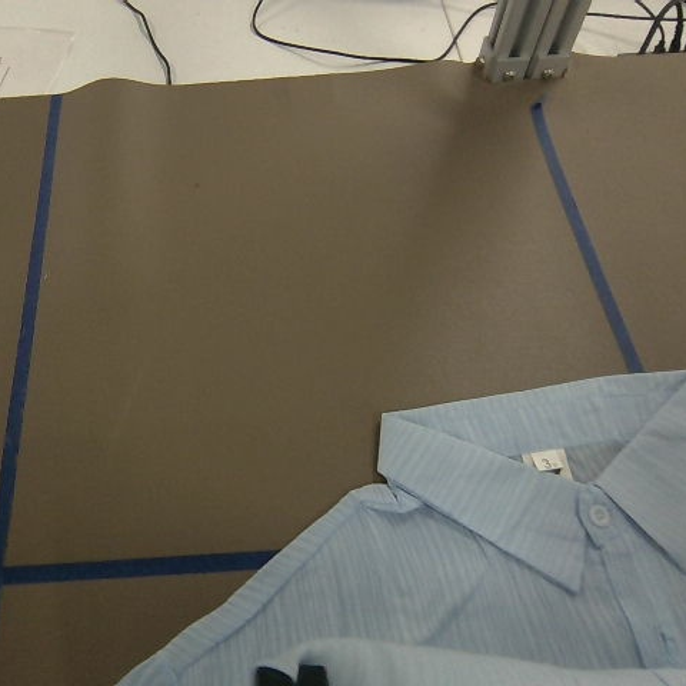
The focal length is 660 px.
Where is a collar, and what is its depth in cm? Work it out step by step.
Pixel: (443, 453)
Edges: (535, 390), (568, 587)
Size in the image = √((568 − 535)² + (587 − 390)²) = 200 px
Actual size ≈ 11.9 cm
Depth = focal length × actual size ÷ size in the image = 660 × 11.9 ÷ 200 = 39.3 cm
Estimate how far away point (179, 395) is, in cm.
42.9
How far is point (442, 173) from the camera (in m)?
0.513
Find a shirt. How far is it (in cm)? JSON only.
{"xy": [482, 553], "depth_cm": 36.8}
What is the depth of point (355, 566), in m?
0.370
